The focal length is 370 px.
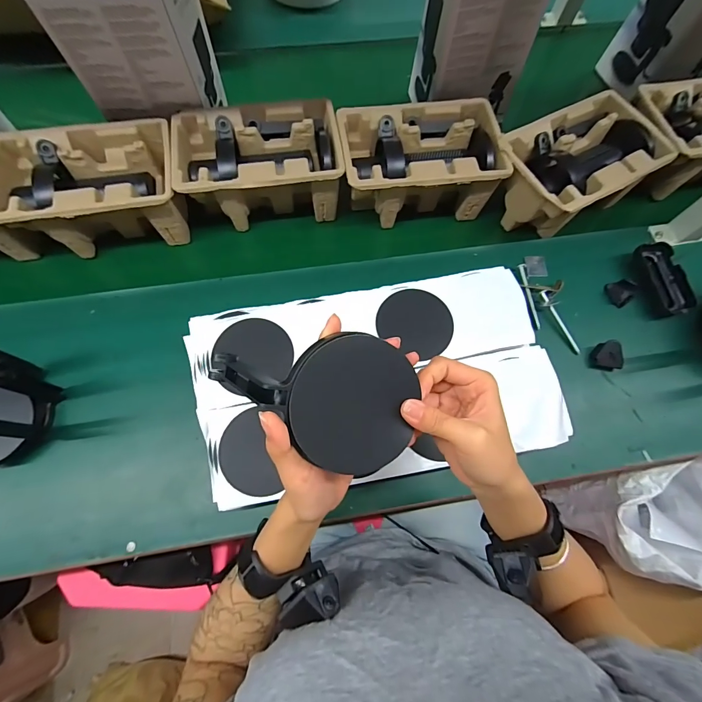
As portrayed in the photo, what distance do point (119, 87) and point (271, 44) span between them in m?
0.39

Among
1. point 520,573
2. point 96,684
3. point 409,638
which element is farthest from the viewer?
point 96,684

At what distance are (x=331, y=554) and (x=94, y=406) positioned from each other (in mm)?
371

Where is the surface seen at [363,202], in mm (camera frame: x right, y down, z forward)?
(19, -233, 575)

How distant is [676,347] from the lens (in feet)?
1.70

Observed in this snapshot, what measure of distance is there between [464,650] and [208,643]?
9.53 inches

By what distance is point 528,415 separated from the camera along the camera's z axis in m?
0.43

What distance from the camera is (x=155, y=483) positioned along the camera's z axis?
447 millimetres

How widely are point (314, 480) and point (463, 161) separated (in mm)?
451

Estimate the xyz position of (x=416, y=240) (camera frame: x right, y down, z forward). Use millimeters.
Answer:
(111, -187, 620)

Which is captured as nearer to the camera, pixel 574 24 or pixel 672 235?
pixel 672 235

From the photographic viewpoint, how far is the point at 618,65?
0.67 metres

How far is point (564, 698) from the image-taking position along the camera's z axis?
0.21 m

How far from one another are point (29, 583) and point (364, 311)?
1.03 m

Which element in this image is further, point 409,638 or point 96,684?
point 96,684

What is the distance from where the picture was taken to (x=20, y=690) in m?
0.88

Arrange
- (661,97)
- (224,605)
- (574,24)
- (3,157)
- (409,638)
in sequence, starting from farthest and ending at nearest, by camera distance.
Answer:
(574,24), (661,97), (3,157), (224,605), (409,638)

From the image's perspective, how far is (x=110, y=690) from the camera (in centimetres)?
84.9

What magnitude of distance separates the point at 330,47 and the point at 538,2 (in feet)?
1.38

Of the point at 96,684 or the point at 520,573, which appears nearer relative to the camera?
the point at 520,573

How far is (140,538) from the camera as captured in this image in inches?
16.76

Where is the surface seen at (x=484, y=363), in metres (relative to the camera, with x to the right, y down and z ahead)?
(0.163, 0.016, 0.448)

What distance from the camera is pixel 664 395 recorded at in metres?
0.50
